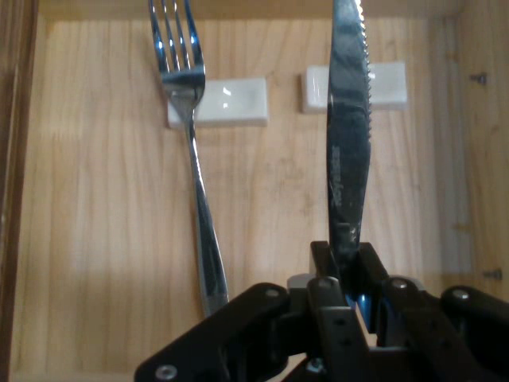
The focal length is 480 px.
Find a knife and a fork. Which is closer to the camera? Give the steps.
Knife: at (347, 159), depth ≈ 16.8 cm
Fork: at (192, 159), depth ≈ 35.1 cm
Depths: 16.8 < 35.1
Closer: knife
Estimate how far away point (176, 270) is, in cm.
35.6
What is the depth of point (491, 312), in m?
0.126
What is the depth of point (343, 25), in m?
0.156
